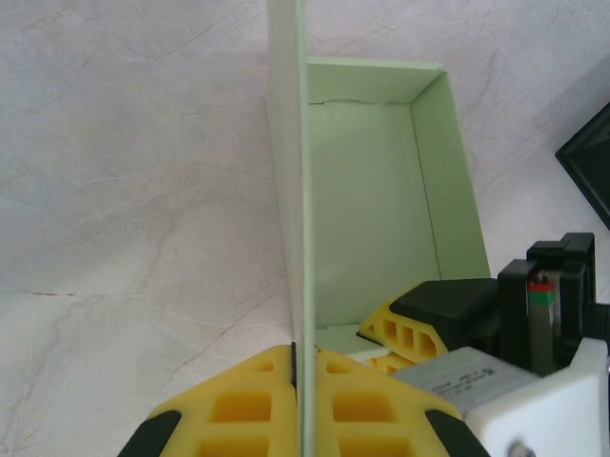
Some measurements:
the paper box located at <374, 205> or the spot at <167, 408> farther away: The paper box located at <374, 205>.
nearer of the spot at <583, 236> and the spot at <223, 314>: The spot at <583, 236>.
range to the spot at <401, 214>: 23.7 centimetres.
